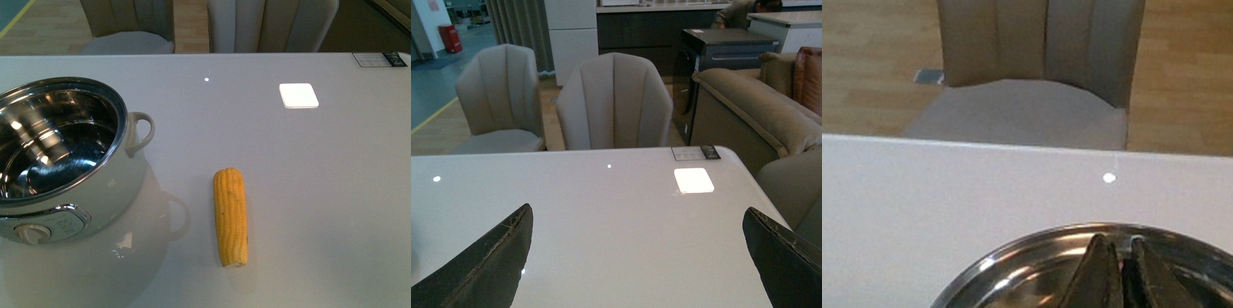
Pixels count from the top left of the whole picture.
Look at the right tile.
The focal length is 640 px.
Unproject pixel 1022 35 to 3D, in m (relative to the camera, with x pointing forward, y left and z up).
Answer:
(1.527, 0.010, 0.286)

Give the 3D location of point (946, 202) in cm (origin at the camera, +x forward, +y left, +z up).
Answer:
(71.3, 8.9, -5.3)

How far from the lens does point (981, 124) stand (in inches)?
54.93

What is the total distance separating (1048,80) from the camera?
1.57m

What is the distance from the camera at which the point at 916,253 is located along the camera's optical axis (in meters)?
0.64

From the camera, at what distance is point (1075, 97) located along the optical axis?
1.50m

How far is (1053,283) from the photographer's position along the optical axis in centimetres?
42.2

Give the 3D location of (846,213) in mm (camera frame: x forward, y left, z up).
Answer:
(698, 194, -64)

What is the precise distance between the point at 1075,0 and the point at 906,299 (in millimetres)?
1000

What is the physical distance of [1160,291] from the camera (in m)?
0.09

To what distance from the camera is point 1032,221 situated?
0.68 meters

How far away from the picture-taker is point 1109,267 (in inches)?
3.55

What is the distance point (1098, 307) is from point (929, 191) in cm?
65.9

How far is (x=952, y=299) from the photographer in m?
0.39

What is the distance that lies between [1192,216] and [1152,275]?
0.62 m
